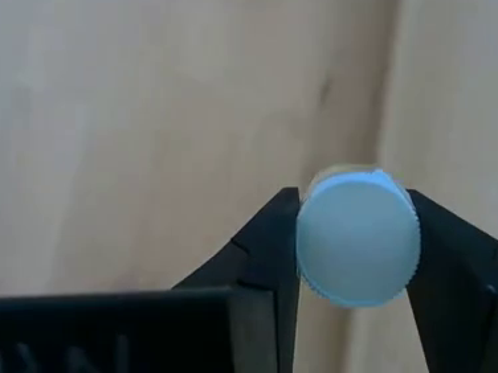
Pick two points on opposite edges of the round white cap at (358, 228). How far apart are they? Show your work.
True span ≈ 2.7 cm
Edge pixels: (358, 172), (358, 306)
Apparent span = 306 − 172 = 134 px
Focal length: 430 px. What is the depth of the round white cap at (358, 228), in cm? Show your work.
Depth = focal length × true span / apparent span = 430 × 2.7 / 134 = 8.7 cm
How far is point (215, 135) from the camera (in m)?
0.28
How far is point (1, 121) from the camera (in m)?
0.26
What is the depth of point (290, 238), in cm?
8.1
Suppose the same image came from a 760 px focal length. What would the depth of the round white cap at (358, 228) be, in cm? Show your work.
Depth = focal length × true span / apparent span = 760 × 2.7 / 134 = 15.3 cm
